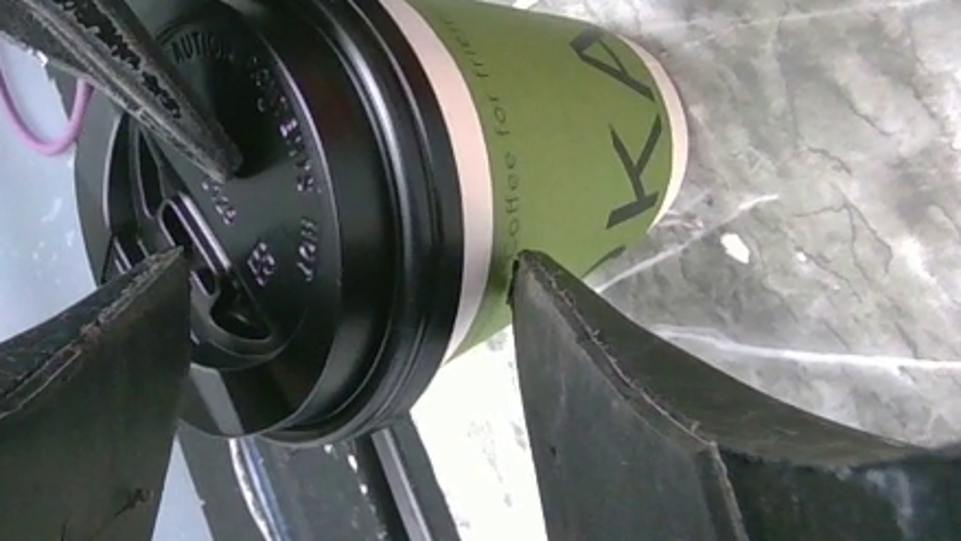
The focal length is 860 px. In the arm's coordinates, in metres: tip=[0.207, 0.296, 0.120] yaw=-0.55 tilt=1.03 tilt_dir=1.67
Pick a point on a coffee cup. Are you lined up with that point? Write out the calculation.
Coffee cup: at (425, 134)
Spot straight below the gripper: (351, 267)
Offset right in the picture ≈ 0.019 m
Offset up in the picture ≈ 0.025 m
Picture right, in the arm's axes = (cos(yaw), sin(yaw)) = (cos(-0.55), sin(-0.55)) = (0.853, -0.523)
Picture up, in the arm's axes = (-sin(yaw), cos(yaw)) = (0.523, 0.853)
Move = offset right × picture right + offset up × picture up = 0.019 × (0.853, -0.523) + 0.025 × (0.523, 0.853) = (0.029, 0.011) m
Target = tip + move = (0.207, 0.296) + (0.029, 0.011) = (0.236, 0.307) m
Distance to move = √(0.029² + 0.011²) = 0.031 m
Lined up (within 0.02 m)? 0.031 ≥ 0.02, so no
